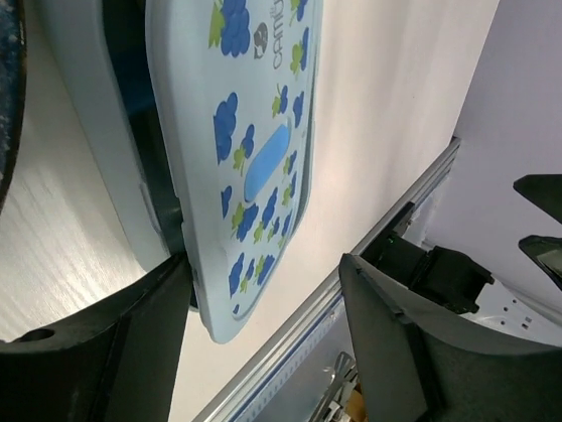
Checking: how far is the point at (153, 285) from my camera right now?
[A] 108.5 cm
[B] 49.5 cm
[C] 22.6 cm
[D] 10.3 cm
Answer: D
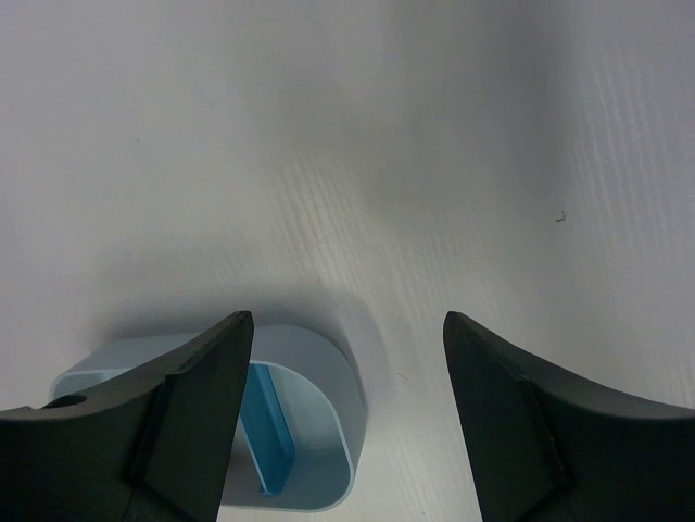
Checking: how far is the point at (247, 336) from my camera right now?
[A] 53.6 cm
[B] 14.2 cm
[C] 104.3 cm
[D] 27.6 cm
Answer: B
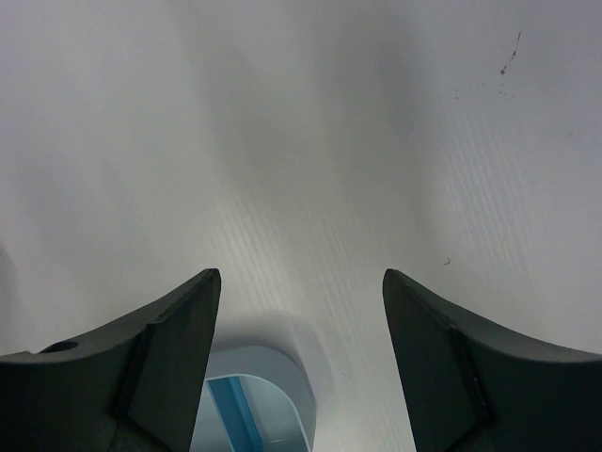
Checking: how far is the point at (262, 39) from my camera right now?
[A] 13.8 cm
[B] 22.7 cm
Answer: B
